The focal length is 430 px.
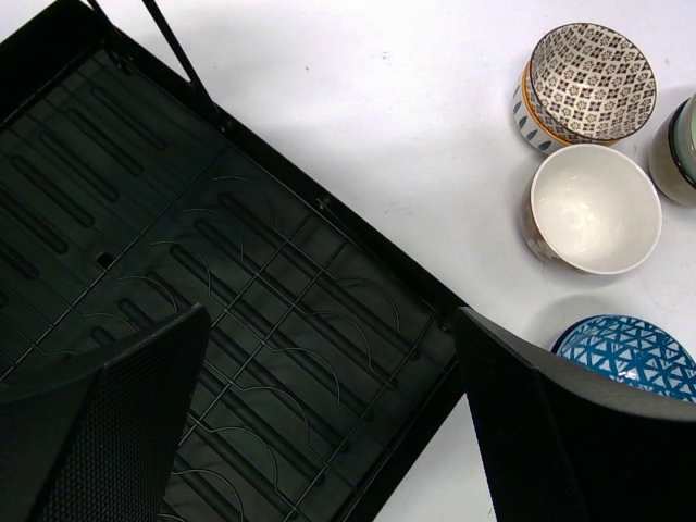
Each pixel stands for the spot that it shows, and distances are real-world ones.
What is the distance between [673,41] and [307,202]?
458 millimetres

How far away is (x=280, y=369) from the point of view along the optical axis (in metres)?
0.341

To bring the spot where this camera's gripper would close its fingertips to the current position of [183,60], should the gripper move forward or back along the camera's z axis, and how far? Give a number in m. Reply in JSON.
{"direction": "forward", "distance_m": 0.112}

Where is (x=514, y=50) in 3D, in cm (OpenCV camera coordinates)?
(18.2, -23.0, 45.6)

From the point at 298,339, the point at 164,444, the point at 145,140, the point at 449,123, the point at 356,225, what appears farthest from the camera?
the point at 449,123

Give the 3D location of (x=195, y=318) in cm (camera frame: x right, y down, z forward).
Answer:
(-4.8, 1.7, 13.6)

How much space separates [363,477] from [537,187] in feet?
0.951

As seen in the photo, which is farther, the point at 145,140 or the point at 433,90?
the point at 433,90

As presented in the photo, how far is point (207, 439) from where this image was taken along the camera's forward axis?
32.5 cm

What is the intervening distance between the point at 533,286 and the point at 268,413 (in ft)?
0.869

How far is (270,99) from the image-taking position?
0.421 metres

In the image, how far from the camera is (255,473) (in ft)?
1.054

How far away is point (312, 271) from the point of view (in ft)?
1.182

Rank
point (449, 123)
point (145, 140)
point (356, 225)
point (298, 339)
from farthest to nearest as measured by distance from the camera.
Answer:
point (449, 123)
point (145, 140)
point (298, 339)
point (356, 225)

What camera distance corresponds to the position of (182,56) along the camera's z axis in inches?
10.16

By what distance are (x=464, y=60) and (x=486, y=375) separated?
1.389 ft

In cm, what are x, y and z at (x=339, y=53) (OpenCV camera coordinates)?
(-0.7, -21.7, 43.8)

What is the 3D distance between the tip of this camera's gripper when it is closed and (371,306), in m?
0.209

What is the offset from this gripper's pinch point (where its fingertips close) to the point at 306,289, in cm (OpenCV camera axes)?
(-2.8, 0.4, 20.6)

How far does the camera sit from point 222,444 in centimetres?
32.5

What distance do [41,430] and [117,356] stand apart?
26 millimetres

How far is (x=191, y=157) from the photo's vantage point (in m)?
0.374

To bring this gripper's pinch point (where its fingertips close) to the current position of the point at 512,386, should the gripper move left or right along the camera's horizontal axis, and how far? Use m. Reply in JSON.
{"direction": "right", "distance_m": 0.044}

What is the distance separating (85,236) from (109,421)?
1.051ft

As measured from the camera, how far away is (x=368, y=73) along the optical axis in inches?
17.16

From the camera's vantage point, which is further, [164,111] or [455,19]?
[455,19]

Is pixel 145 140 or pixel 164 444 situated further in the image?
pixel 145 140
